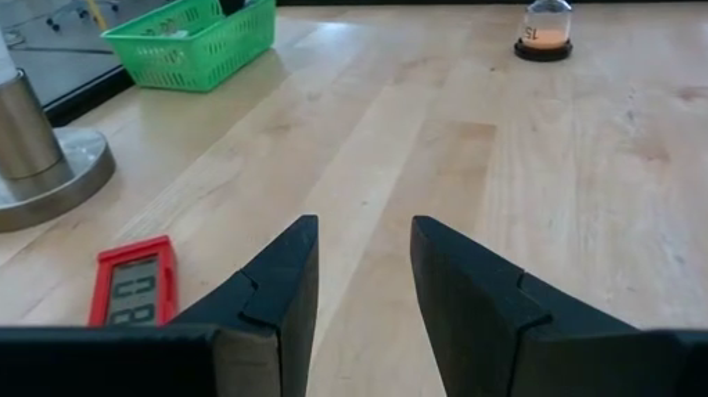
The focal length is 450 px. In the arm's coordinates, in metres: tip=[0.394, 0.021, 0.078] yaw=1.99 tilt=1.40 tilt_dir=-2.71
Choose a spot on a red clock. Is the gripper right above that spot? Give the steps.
Red clock: pixel (133, 295)
Where the gripper would land: below the picture
Gap right in the picture ~ -0.100 m
Gap up in the picture ~ 0.055 m
Picture right, in the arm's axes = (cos(yaw), sin(yaw)) = (cos(1.99), sin(1.99)) = (-0.407, 0.913)
Picture up, in the arm's axes = (-sin(yaw), cos(yaw)) = (-0.913, -0.407)
Move = gap right * picture right + gap up * picture up = -0.100 * (-0.407, 0.913) + 0.055 * (-0.913, -0.407) = (-0.010, -0.114) m
Target = tip + move = (0.394, 0.021) + (-0.010, -0.114) = (0.384, -0.093) m
Distance to move = sqrt((-0.010)**2 + (-0.114)**2) = 0.114 m
Lined up (within 0.02 m)? 0.114 >= 0.02, so no
